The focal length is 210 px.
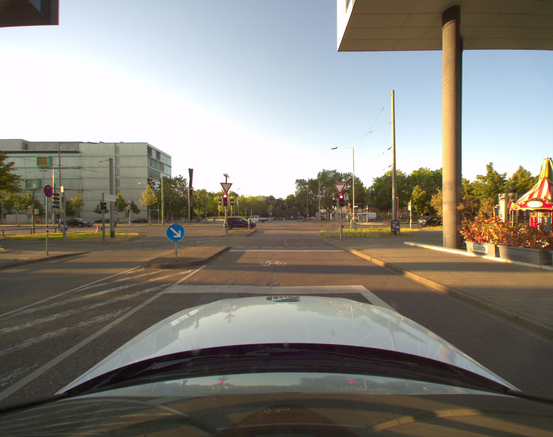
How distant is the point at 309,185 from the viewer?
6428cm

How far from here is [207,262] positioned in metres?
7.27

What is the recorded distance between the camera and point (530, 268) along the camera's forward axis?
5442 millimetres

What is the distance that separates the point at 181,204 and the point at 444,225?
73.4m

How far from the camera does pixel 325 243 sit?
13252 mm

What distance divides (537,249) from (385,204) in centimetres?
6130

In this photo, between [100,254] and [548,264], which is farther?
[100,254]

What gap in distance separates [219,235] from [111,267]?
445 inches

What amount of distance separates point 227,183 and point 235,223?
40.2 ft

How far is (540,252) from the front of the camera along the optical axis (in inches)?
220

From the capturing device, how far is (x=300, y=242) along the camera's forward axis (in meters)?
13.3

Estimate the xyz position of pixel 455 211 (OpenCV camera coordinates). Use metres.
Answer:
(7.78, -0.27, 9.19)

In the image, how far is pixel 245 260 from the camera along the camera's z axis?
25.6 ft

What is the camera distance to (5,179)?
23.3 meters

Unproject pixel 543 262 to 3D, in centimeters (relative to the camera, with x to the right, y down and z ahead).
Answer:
(710, 119, 559)

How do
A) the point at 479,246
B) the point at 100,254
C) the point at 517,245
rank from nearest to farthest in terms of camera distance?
the point at 517,245, the point at 479,246, the point at 100,254

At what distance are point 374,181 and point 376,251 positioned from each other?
70615mm

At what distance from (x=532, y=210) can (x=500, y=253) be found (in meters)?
2.85

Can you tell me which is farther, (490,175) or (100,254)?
(490,175)

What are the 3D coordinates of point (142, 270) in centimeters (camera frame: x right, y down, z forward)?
(-424, 162, 636)

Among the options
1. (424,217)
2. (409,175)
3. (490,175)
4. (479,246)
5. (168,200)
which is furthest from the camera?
(409,175)

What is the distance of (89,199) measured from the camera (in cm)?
6860

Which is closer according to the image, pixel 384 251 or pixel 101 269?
pixel 101 269
